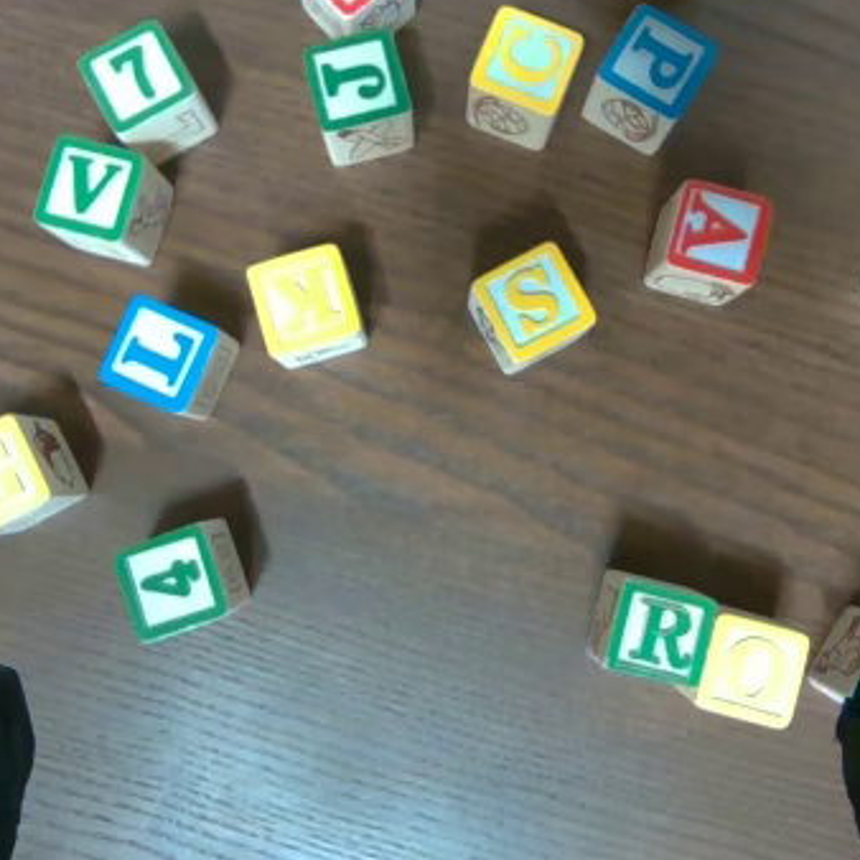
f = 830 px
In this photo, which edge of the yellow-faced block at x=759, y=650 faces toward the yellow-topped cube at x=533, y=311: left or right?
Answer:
left
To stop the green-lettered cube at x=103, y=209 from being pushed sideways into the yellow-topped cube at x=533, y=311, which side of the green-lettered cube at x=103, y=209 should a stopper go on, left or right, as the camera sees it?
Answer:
right
